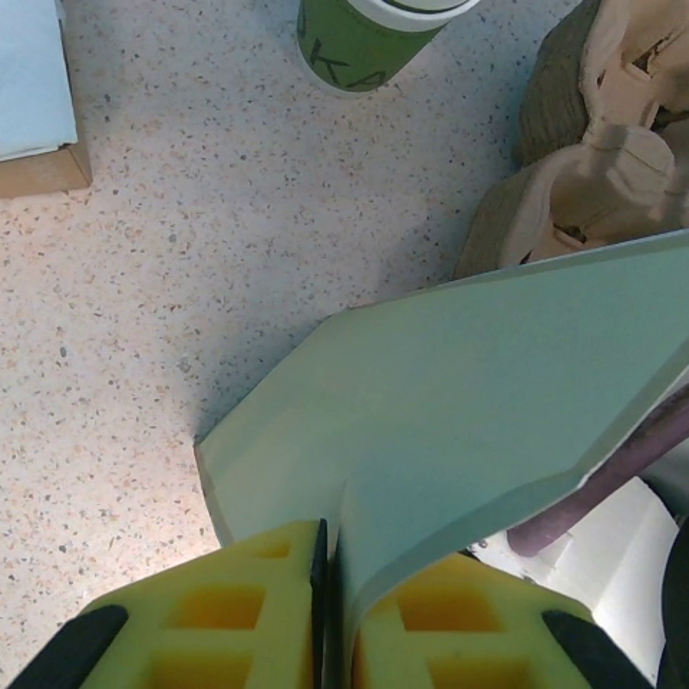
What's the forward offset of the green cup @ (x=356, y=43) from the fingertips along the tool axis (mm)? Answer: 239 millimetres
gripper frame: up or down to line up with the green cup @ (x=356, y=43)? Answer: up
